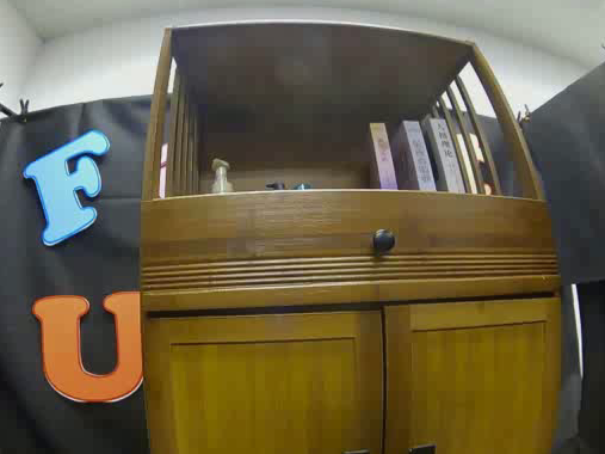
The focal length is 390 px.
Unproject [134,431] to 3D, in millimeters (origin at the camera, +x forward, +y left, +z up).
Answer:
(749, 417, -562)

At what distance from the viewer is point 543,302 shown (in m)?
0.459

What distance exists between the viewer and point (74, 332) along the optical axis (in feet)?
2.648

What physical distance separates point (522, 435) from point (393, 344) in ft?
0.880

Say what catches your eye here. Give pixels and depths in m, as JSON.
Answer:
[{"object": "brown wooden shoe cabinet", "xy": [349, 269], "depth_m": 0.443}, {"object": "small bottle", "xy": [221, 176], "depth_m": 0.846}]

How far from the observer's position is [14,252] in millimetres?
836

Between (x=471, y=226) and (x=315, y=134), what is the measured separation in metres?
0.620

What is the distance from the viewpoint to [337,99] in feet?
2.922

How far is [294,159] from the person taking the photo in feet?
3.244

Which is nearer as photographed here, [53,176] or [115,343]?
[115,343]

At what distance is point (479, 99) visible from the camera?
1.374m

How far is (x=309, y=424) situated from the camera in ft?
1.274

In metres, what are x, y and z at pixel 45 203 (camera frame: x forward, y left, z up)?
(0.912, 0.714, 0.116)

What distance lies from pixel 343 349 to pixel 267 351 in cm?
8.8

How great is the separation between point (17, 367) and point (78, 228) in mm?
461

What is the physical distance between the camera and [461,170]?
78.2cm

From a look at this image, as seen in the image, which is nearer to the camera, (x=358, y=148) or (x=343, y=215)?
(x=343, y=215)

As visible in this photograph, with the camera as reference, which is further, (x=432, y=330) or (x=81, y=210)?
(x=81, y=210)
